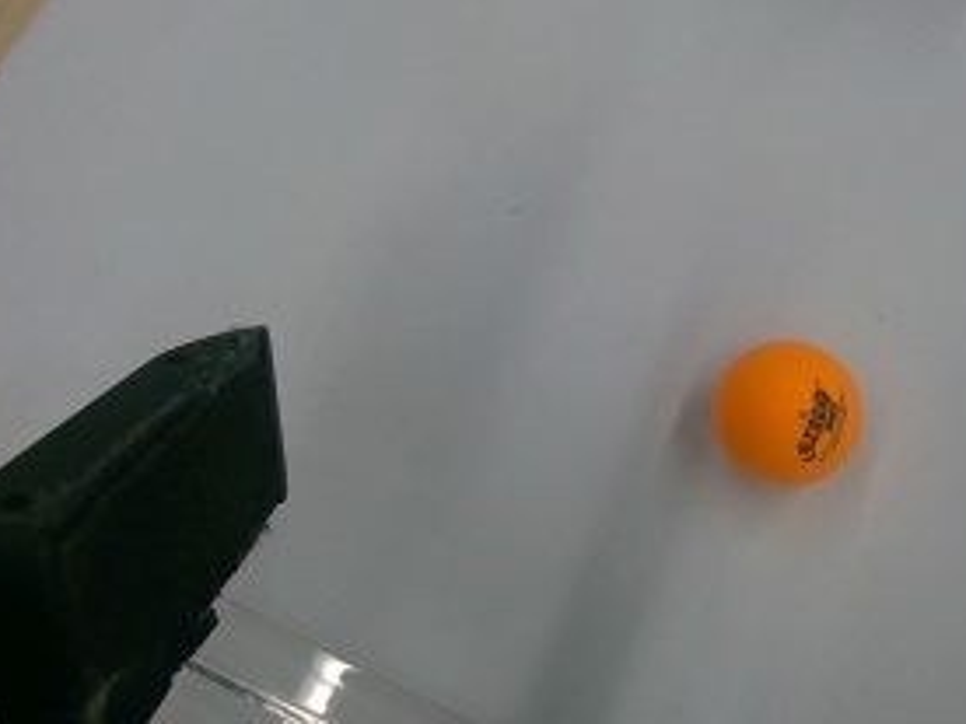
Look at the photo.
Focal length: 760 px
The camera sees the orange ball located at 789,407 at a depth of 0.197 metres.
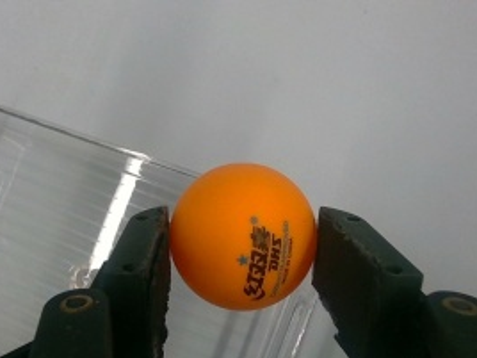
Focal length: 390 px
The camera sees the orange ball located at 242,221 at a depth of 0.078 metres.
